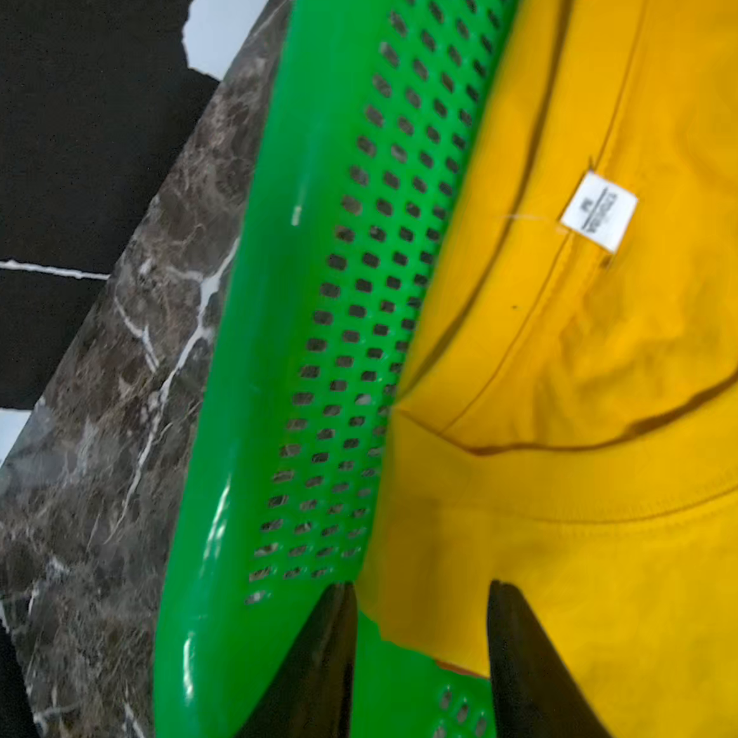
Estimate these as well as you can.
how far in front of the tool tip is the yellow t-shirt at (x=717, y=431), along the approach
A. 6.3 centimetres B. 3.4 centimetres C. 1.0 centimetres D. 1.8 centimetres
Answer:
B
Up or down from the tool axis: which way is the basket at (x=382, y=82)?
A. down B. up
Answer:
B
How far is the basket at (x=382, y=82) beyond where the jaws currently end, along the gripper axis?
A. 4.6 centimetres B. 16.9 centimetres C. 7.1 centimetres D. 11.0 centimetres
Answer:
C
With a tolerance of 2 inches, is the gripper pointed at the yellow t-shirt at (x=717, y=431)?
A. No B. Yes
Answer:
A
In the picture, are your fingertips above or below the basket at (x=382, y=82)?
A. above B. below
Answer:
B
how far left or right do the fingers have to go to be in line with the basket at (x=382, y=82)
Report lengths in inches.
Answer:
0.4 inches to the left
